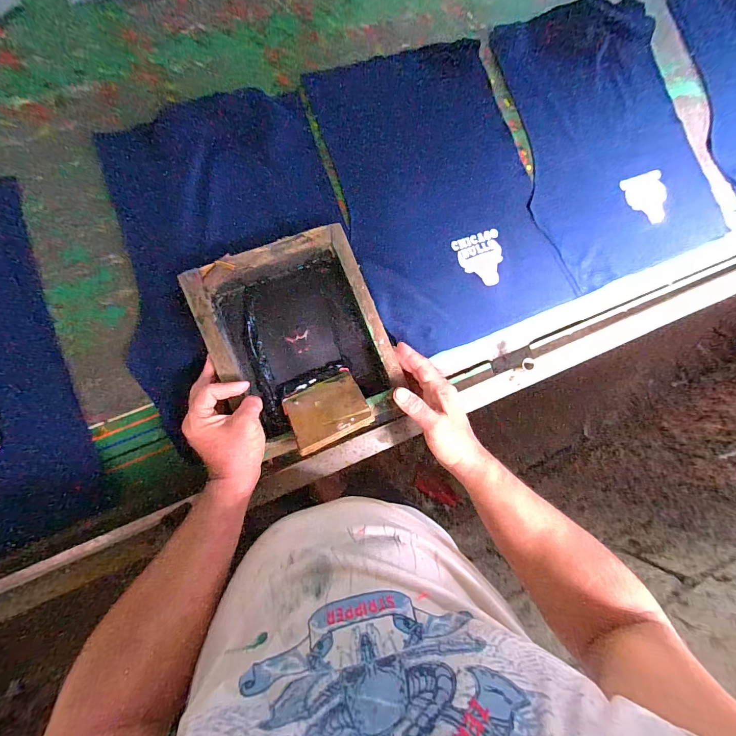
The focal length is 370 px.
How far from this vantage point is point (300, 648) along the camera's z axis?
28.1 cm

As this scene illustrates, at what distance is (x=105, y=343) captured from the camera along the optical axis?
0.51m

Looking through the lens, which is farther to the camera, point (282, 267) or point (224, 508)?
point (282, 267)

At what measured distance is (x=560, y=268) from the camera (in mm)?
609

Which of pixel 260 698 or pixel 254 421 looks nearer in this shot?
pixel 260 698

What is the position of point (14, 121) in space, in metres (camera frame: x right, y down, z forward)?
(-0.486, -0.339, 0.514)

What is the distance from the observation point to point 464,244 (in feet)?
1.94

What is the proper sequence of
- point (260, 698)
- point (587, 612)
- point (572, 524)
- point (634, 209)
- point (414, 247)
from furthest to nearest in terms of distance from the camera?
point (634, 209)
point (414, 247)
point (572, 524)
point (587, 612)
point (260, 698)

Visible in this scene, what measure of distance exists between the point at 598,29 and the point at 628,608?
0.89m

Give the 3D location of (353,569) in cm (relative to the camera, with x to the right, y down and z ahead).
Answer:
(-1.3, 17.8, 31.9)

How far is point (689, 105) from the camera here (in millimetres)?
683

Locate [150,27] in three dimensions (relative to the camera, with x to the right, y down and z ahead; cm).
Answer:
(-32.3, -50.6, 55.6)

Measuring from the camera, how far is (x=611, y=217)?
0.64 metres

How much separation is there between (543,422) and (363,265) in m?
1.22

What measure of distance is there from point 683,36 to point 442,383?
853 millimetres

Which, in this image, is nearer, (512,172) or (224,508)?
(224,508)

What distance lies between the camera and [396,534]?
14.46 inches

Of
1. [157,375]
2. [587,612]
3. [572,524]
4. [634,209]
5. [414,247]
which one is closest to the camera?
[587,612]

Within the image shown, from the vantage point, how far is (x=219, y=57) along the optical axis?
569 mm

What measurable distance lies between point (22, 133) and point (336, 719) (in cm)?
76.4

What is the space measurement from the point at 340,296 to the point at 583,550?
1.408 ft

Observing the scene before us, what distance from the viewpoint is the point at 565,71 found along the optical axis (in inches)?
25.32

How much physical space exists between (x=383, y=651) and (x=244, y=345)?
39.2 cm
